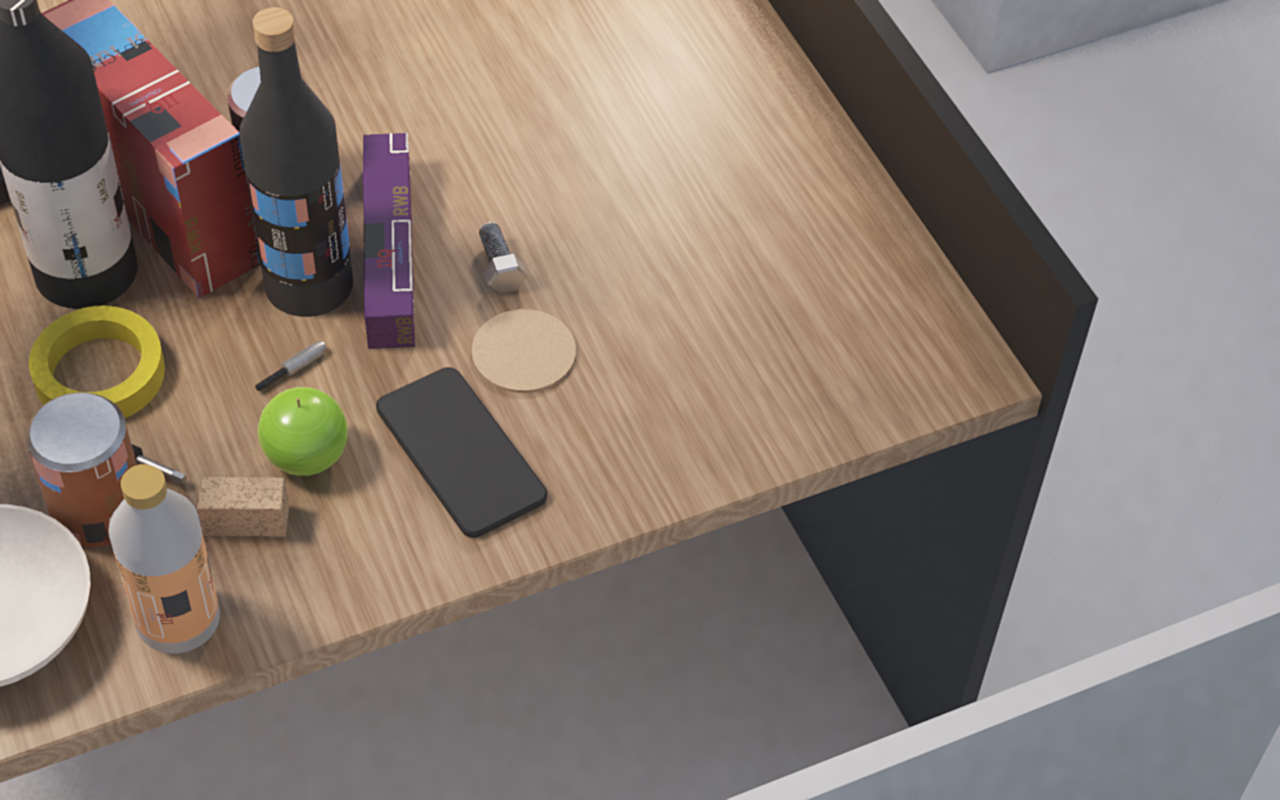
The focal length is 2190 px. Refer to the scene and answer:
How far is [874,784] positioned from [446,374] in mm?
567

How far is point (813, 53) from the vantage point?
6.731 feet

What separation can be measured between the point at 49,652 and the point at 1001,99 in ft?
5.78

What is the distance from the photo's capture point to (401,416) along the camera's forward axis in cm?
178.3

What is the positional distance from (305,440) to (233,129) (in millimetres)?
265

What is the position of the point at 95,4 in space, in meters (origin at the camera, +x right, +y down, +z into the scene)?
(-0.461, -0.335, 1.850)

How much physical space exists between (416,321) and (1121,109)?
1439mm

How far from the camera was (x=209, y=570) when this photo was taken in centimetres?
162.2

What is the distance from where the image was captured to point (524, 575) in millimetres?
1703

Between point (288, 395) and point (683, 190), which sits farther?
point (683, 190)

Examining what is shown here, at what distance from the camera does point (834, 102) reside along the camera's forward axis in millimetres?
2032

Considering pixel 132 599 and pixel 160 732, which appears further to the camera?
pixel 160 732

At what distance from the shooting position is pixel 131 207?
1.89m

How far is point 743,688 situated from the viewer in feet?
7.88

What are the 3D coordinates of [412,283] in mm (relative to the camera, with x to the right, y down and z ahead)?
(-192, -98, 1843)

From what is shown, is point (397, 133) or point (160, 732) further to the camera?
point (160, 732)

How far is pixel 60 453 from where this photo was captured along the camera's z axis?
162.5 cm
